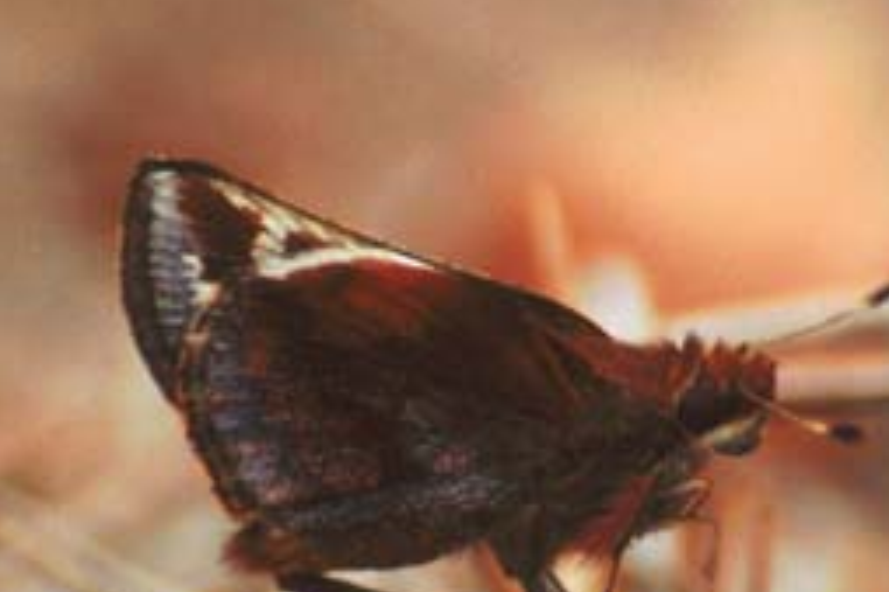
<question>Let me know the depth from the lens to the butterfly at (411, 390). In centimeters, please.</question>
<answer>9.6 cm.</answer>
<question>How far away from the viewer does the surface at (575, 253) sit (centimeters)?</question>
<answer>11.4 cm.</answer>
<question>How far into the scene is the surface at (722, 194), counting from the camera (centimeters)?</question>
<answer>11.7 cm.</answer>
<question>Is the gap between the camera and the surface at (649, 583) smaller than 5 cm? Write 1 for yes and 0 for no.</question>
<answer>0</answer>
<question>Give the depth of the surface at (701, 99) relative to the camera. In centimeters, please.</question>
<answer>11.7 cm.</answer>
